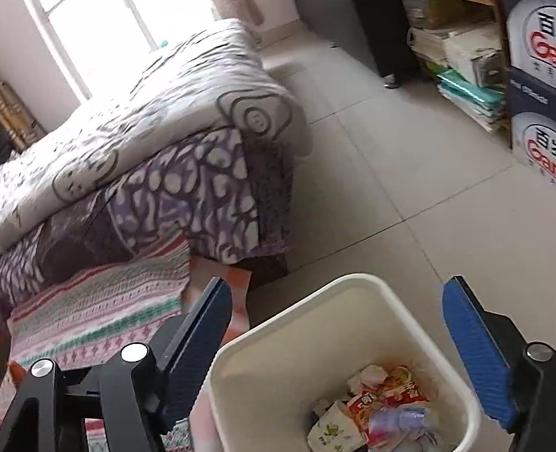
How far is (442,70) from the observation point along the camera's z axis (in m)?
0.857

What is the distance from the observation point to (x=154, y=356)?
8.8 cm

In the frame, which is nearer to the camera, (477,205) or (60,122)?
(477,205)

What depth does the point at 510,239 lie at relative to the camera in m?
0.562

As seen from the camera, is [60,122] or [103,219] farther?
[60,122]

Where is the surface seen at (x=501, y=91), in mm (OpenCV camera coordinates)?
(495, -299, 622)

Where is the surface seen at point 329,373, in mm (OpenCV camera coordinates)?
(64, 205, 451)

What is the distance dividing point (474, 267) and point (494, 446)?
0.333 meters

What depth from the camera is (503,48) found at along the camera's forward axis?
1.712 feet

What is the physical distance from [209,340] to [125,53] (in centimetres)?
280.0

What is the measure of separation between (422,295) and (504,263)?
6.61 inches

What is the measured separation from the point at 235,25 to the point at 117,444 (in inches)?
62.98

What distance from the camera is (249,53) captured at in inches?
35.65

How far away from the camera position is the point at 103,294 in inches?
21.91

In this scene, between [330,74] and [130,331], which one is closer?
[130,331]

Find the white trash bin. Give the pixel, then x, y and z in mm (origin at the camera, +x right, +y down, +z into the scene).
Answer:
(261, 345), at (-22, 135, 379)

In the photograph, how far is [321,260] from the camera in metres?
0.756

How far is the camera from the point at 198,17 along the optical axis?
2.183m
